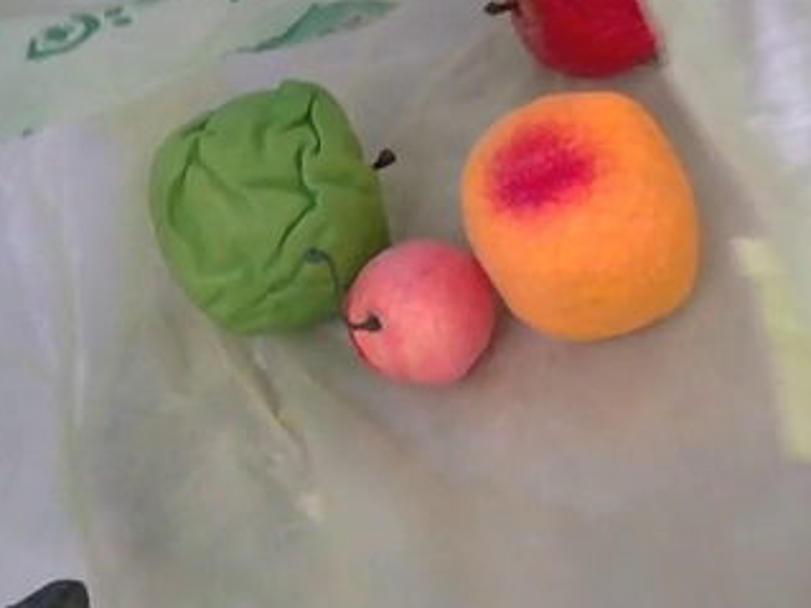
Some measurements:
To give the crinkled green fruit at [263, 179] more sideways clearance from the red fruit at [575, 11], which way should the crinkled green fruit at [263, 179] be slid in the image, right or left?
left
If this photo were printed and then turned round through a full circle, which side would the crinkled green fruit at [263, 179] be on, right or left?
left
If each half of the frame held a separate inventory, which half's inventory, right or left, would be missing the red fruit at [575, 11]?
left
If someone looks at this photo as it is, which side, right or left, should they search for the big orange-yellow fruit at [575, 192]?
right
